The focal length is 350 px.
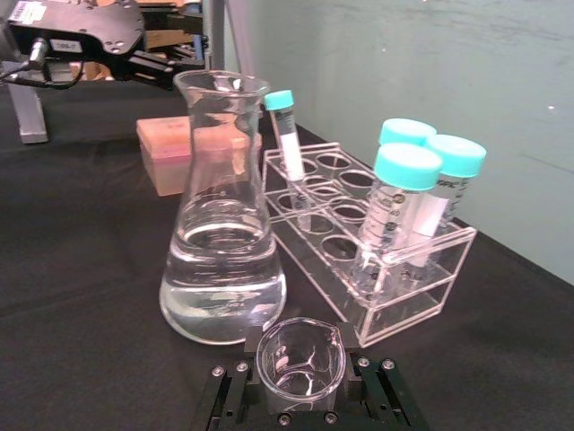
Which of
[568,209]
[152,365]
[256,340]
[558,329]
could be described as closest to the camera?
[256,340]

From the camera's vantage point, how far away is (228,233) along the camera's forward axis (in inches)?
7.72

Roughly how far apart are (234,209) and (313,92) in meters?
1.00

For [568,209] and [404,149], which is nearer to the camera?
[404,149]

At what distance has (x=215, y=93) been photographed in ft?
0.49

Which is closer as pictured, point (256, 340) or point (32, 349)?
point (256, 340)

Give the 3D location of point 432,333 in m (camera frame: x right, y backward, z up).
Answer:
(0.103, -0.245, -0.082)

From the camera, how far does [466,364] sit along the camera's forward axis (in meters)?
0.23

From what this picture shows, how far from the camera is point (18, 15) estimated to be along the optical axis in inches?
10.64

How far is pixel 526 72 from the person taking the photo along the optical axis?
60.2 cm

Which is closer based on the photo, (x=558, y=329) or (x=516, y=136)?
(x=558, y=329)

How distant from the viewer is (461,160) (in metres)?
0.19

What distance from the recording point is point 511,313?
0.27 metres

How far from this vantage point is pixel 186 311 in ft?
0.67

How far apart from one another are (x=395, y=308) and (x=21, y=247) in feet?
0.95

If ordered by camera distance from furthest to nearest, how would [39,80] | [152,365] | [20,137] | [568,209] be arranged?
1. [568,209]
2. [20,137]
3. [39,80]
4. [152,365]

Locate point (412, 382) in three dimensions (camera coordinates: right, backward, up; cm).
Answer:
(7.7, -21.2, -10.1)

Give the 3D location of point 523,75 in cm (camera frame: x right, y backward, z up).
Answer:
(41.3, -60.8, 24.4)

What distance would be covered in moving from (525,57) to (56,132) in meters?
0.75

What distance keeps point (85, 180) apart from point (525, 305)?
1.403ft

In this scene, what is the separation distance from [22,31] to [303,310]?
302 mm

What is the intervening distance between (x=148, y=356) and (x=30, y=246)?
0.503ft

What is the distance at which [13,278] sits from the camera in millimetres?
251
